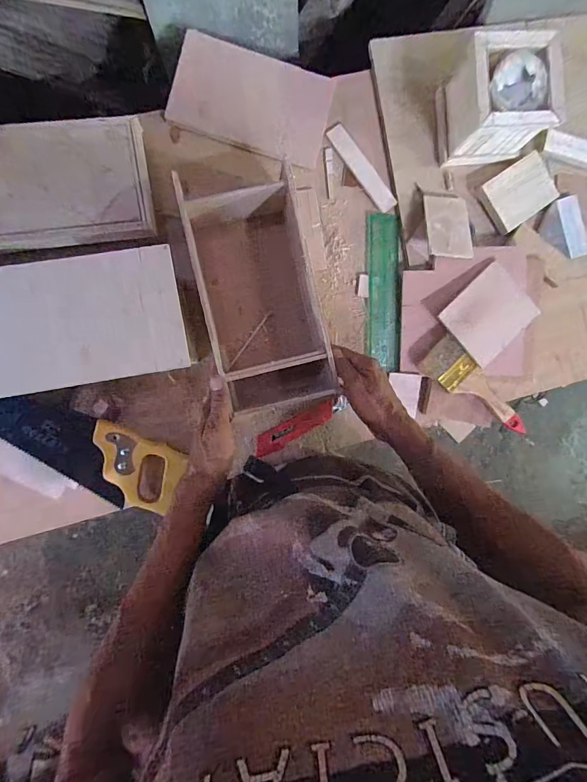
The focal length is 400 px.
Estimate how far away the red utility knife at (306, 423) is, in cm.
58.4
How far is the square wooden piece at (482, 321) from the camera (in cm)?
57.2
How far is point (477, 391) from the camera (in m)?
0.57
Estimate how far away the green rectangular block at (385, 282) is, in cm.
59.4
